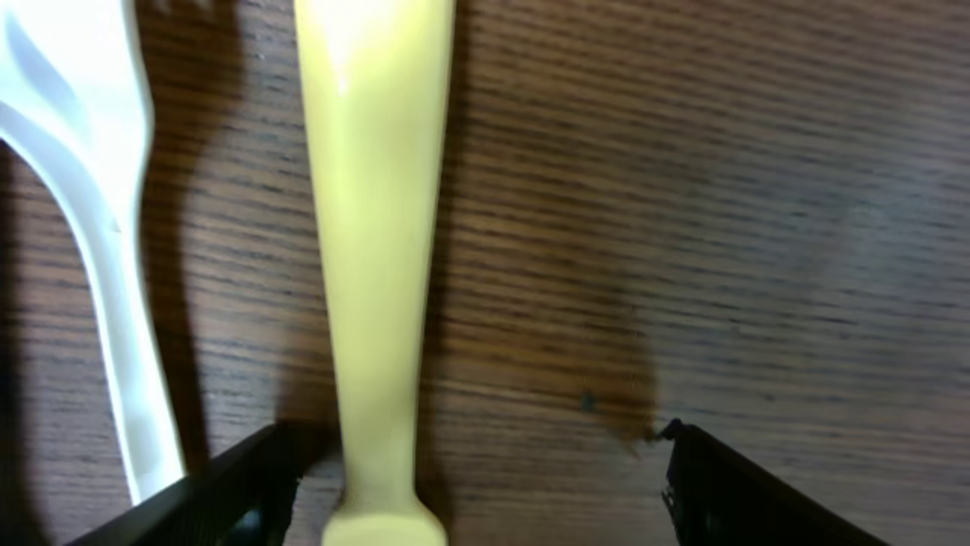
claw tip to the thin white plastic utensil distance: 84 millimetres
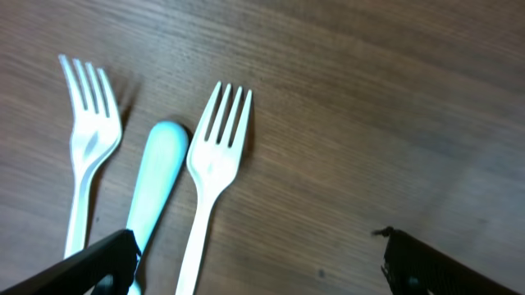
claw tip to the thin white plastic utensil at x=166, y=144 distance: 79 millimetres
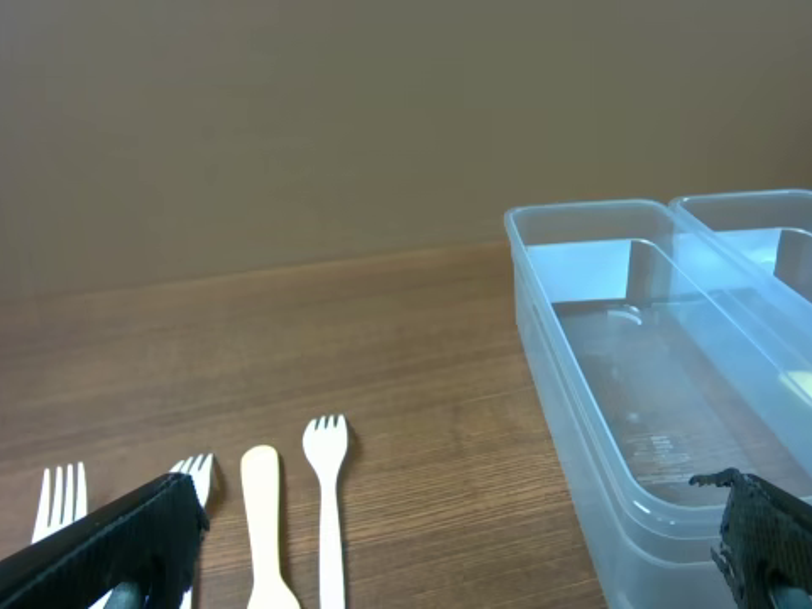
claw tip to the container at x=684, y=395 distance: 332 millimetres
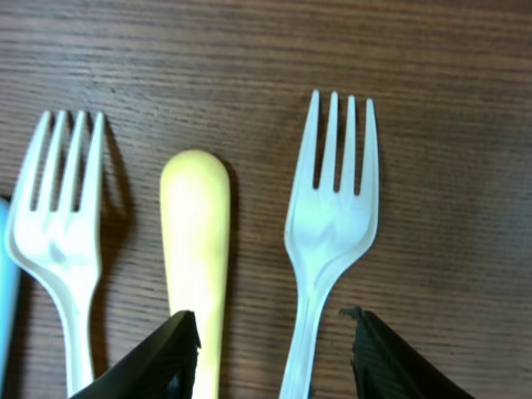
claw tip to the yellow spoon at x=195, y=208 distance: 44 millimetres
